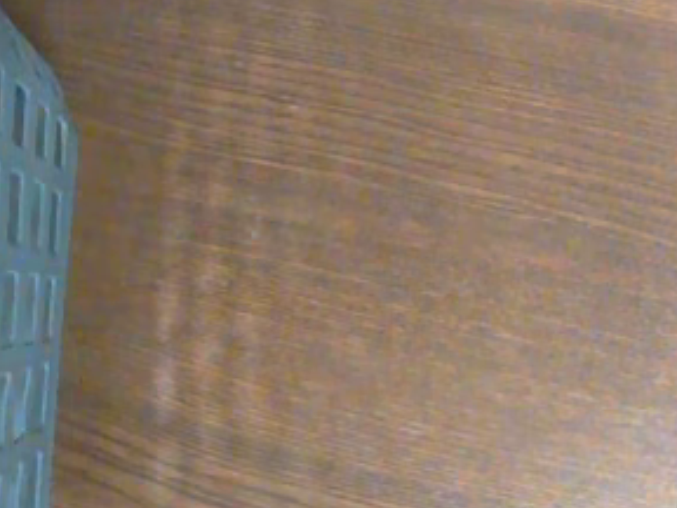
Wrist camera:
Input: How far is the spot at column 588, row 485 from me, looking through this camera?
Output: 349 mm, roughly.
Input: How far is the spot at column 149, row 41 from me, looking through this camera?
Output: It's 380 mm away.
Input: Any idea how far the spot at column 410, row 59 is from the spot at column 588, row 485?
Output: Roughly 214 mm.
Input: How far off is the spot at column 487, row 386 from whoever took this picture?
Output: I'd estimate 356 mm.
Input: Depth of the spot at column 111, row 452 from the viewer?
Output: Depth: 364 mm.
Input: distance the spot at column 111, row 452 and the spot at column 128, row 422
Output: The distance is about 16 mm.
